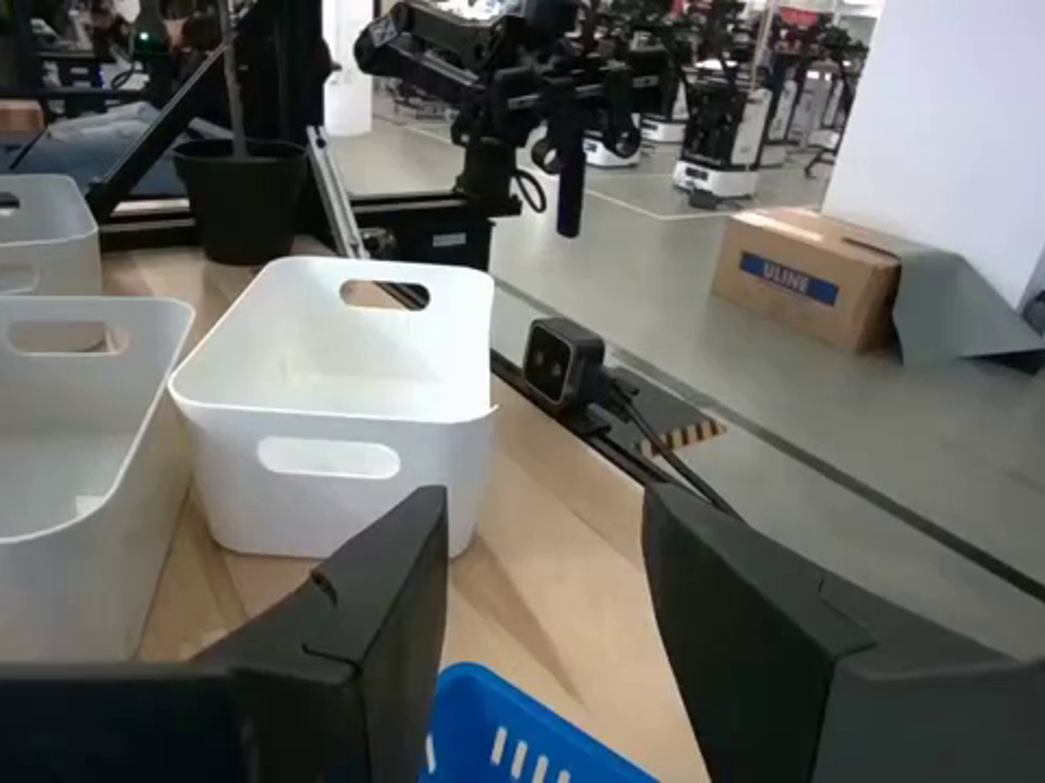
distance from camera to the cardboard box near (806,268) = 272.7cm
distance from camera to the white basket near (327,390) = 46.3cm
distance from camera to the blue basket near (497,738) = 20.9cm
the cardboard box near (806,268) major axis length = 70.3cm
breadth of the cardboard box near (806,268) = 47.5cm
distance from the blue basket near (497,738) to the cardboard box near (806,268) = 286.4cm
